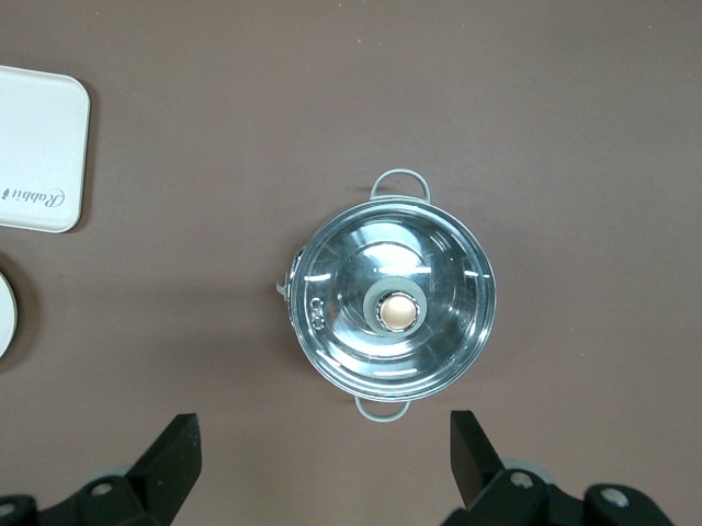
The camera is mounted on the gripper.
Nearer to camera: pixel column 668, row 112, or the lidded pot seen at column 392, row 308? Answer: The lidded pot seen at column 392, row 308
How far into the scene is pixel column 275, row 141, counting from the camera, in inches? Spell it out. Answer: Twenty-four inches
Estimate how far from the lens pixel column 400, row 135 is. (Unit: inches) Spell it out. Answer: Twenty-four inches
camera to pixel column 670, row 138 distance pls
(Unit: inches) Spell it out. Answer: Twenty-four inches
